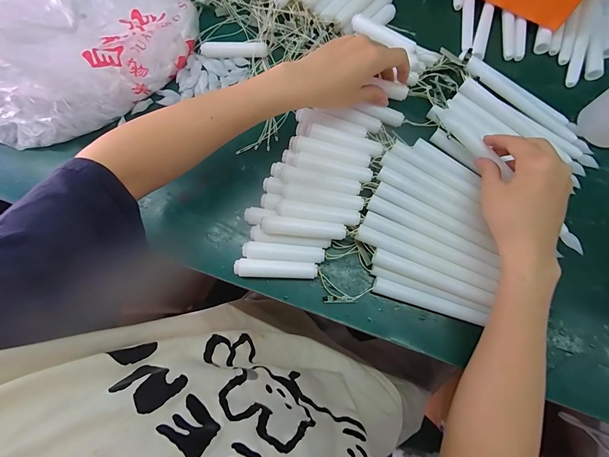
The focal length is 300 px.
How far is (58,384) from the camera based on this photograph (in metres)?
0.19

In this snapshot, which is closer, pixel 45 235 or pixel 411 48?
pixel 45 235

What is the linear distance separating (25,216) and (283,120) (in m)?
0.28

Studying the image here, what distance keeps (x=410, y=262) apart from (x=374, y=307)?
6.1 centimetres

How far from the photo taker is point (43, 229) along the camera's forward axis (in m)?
0.21

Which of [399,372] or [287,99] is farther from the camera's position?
[399,372]

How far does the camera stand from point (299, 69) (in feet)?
0.98

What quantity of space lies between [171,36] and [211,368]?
423 mm

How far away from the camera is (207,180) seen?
0.38m

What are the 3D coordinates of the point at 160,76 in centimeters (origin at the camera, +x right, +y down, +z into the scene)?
(-19.6, -20.6, 40.7)

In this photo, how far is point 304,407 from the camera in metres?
0.33

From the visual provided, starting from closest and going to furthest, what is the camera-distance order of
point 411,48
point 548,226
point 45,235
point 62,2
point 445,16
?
point 45,235
point 548,226
point 62,2
point 411,48
point 445,16

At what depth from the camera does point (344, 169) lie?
33.7cm

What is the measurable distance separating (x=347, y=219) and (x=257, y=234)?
0.10 meters

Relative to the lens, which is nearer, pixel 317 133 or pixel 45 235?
pixel 45 235

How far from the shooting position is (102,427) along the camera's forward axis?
17.4 centimetres

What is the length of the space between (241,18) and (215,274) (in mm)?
378

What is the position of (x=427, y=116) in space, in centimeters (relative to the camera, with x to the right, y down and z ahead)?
(15.1, -13.7, 36.9)

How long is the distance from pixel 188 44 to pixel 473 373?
52.1cm

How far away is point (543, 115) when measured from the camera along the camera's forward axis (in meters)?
0.36

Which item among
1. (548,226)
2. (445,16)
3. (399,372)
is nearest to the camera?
(548,226)

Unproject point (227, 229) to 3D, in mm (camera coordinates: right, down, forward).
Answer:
(-92, 1, 358)

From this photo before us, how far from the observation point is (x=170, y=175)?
0.994 ft
